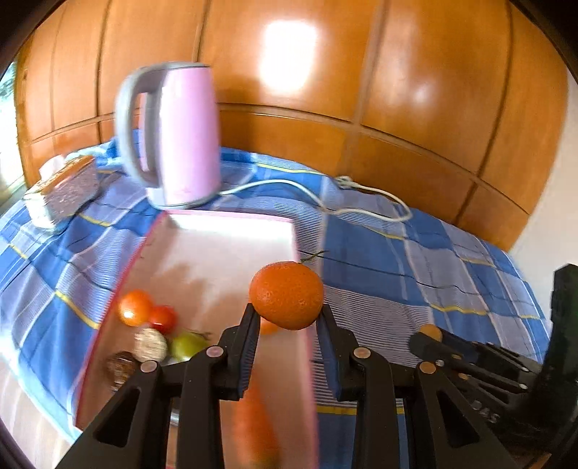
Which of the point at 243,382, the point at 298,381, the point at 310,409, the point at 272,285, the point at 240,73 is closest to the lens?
the point at 243,382

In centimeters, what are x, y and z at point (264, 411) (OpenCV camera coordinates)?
(-1.6, 11.6, 13.0)

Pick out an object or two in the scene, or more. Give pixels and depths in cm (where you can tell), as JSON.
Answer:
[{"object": "white cord", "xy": [314, 197]}, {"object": "pink kettle", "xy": [173, 134], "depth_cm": 25.6}, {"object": "dark patterned box", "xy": [70, 186]}, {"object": "orange-red tomato", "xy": [136, 307], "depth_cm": 16.6}, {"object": "pink tray", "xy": [224, 260], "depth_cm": 26.9}]

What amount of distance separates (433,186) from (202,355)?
61.8 centimetres

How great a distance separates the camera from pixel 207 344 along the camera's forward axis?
0.16 meters

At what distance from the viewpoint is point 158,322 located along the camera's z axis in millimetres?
166

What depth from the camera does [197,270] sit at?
249 millimetres

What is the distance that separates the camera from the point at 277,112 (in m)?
0.43

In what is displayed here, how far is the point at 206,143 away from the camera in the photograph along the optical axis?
30.2cm

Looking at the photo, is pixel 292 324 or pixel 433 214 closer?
pixel 292 324

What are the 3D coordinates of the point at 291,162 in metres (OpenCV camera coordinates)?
(0.010, -0.209, 0.491)

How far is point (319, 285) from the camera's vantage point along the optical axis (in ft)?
0.36

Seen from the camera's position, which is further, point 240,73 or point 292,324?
point 240,73

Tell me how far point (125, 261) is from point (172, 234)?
8.1 centimetres

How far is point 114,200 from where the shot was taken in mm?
341

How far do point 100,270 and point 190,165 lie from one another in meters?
0.21

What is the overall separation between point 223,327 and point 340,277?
164 millimetres

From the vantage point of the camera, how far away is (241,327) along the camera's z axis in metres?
0.09
